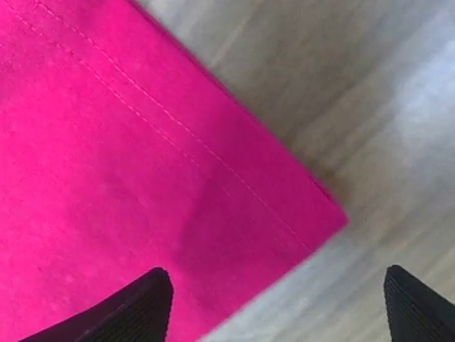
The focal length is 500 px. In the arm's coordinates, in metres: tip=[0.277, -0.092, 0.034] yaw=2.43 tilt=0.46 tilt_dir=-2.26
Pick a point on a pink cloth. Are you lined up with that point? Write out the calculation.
Pink cloth: pixel (67, 155)
Where the gripper would land: (278, 254)
Offset right in the image ≈ -0.062 m
Offset up in the image ≈ 0.035 m
Image right, in the arm's axes = (cos(yaw), sin(yaw)) = (cos(2.43), sin(2.43)) = (-0.757, 0.653)
Image up, in the arm's axes = (-sin(yaw), cos(yaw)) = (-0.653, -0.757)
Move = offset right × image right + offset up × image up = -0.062 × (-0.757, 0.653) + 0.035 × (-0.653, -0.757) = (0.024, -0.067) m
Target = tip + move = (0.277, -0.092) + (0.024, -0.067) = (0.301, -0.159) m
Length of the move = √(0.024² + (-0.067)²) = 0.071 m
Lined up (within 0.02 m)? 0.071 ≥ 0.02, so no
